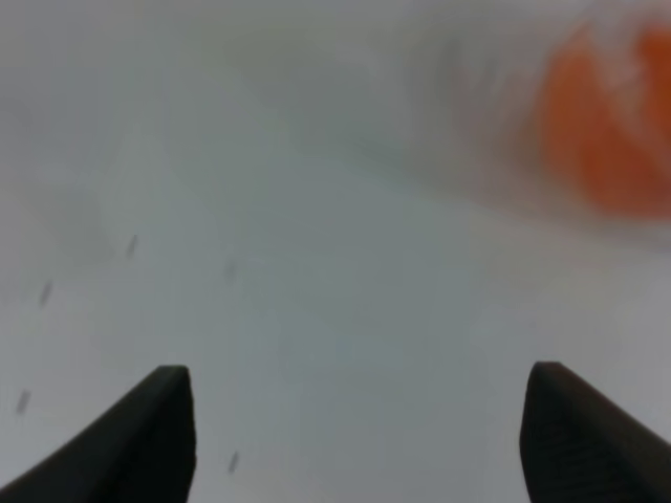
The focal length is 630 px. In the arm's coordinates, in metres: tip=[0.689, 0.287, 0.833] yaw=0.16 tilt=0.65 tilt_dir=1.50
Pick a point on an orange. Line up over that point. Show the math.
Orange: pixel (607, 126)
Where the gripper would land: (334, 409)
Offset right in the picture: about 0.076 m
Offset up in the picture: about 0.076 m
Picture right, in the arm's axes = (cos(yaw), sin(yaw)) = (cos(0.16), sin(0.16)) = (0.987, 0.159)
Picture up, in the arm's axes = (-sin(yaw), cos(yaw)) = (-0.159, 0.987)
Move = offset right * picture right + offset up * picture up = 0.076 * (0.987, 0.159) + 0.076 * (-0.159, 0.987) = (0.063, 0.087) m
Target = tip + move = (0.689, 0.287) + (0.063, 0.087) = (0.752, 0.374) m
Distance to move = sqrt(0.063^2 + 0.087^2) = 0.107 m
Already lined up (within 0.02 m)? 0.107 >= 0.02, so no
